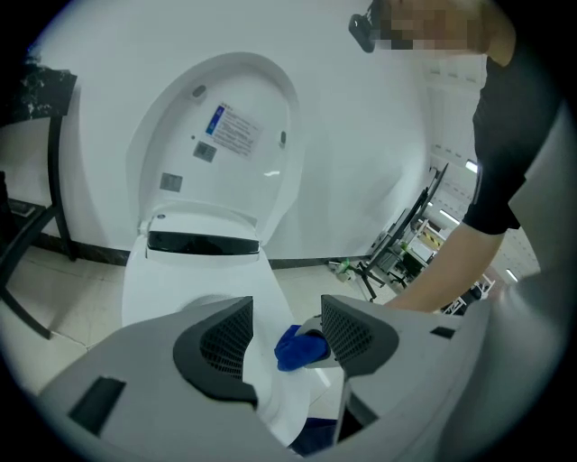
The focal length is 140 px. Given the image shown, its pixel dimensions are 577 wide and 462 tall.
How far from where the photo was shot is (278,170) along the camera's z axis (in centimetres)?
41.1

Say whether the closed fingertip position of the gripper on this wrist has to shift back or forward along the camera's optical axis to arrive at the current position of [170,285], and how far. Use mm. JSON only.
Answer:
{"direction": "forward", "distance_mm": 102}

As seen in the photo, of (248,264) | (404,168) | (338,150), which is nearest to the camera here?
(248,264)

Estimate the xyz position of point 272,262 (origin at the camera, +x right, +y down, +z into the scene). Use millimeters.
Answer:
(-121, 242, 1017)

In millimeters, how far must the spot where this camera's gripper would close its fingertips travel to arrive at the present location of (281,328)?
251

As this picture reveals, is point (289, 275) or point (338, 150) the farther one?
point (289, 275)

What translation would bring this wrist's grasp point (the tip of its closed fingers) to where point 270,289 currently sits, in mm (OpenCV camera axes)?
(-60, 110, 248)

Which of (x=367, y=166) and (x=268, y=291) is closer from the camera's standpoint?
(x=268, y=291)

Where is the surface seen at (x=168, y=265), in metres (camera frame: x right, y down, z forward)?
(-0.255, 0.075, 0.228)

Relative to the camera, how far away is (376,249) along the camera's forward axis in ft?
7.042

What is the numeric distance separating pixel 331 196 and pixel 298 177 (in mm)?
557

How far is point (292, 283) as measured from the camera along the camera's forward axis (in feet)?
3.555

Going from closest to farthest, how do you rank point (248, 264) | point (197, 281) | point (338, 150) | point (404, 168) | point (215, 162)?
point (197, 281), point (215, 162), point (248, 264), point (338, 150), point (404, 168)

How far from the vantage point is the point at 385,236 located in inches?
79.50

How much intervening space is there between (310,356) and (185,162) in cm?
49.3

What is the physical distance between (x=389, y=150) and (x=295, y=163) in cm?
115.5

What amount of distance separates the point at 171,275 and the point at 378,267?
3.135m

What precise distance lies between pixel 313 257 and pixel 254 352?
3.390 ft

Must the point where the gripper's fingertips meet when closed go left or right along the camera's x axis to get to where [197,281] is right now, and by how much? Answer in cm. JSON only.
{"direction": "left", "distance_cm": 20.4}

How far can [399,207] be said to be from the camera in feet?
5.790

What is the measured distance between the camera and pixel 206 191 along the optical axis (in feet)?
1.051

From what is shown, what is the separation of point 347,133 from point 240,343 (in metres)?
0.961

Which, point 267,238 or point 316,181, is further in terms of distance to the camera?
point 316,181

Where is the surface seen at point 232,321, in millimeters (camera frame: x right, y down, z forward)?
(-39, 63, 80)

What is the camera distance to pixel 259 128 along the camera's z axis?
1.063ft

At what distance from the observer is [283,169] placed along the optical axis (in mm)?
417

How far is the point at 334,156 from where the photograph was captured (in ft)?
2.371
